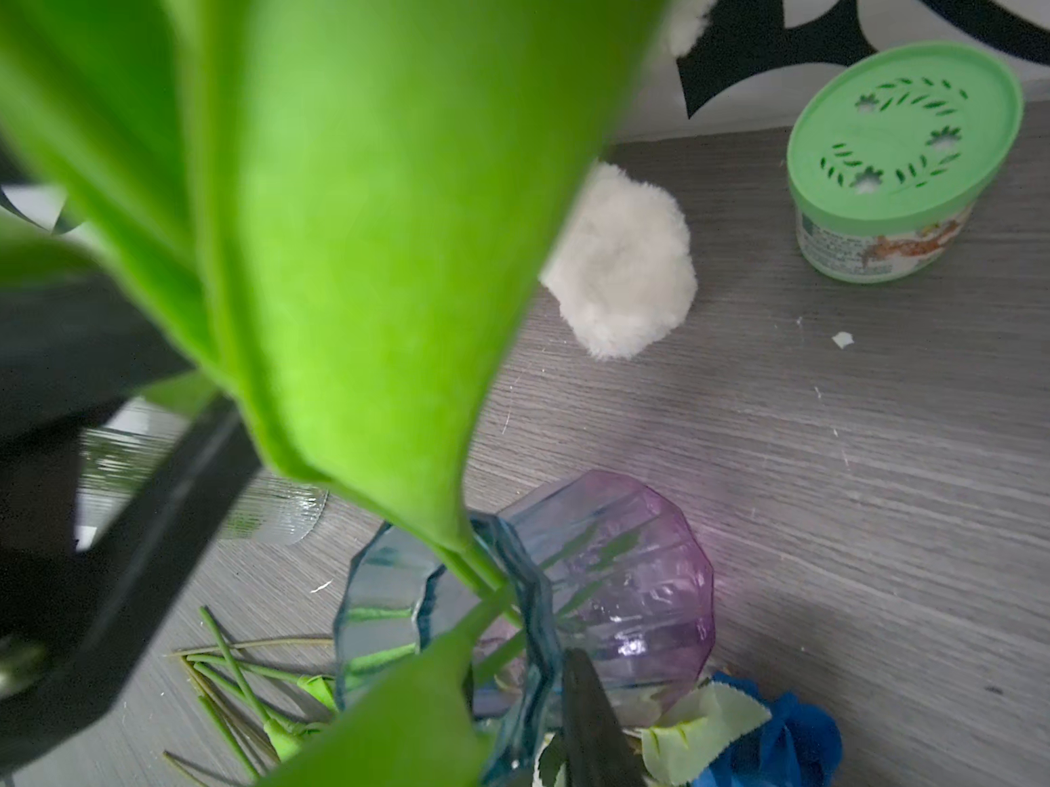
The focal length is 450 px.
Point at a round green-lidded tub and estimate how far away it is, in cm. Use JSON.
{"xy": [905, 133], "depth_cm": 16.3}
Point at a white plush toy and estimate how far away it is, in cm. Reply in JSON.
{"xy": [620, 272], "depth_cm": 18.4}
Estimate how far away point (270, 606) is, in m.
0.36
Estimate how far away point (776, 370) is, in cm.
21.4
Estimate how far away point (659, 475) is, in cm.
23.0
